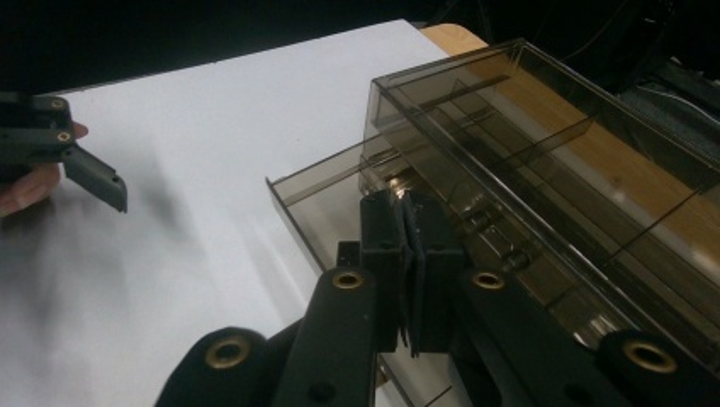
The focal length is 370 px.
Pixel <348, 289> or pixel <513, 163>: which one is nearer the camera? Pixel <348, 289> is nearer.
between pixel <24, 267> and pixel <333, 307> which is further from camera Pixel <24, 267>.
Given pixel <258, 216> and pixel <92, 372>, return the one closer to the camera. It looks like pixel <92, 372> is nearer.
So how far away from us is pixel <474, 336> in this picture? In meters, please. Approximately 0.06 meters.
Find the real distance, not the image one, between pixel <474, 336> and pixel <513, 163>. In meters, please. I'd say 0.18 meters.
How far is it from pixel <333, 307> over to pixel <258, 216>? In meters, please. Estimated: 0.23 meters.
What's the distance between pixel <348, 289> and pixel <24, 267>? In meters, please. That's roughly 0.28 meters.
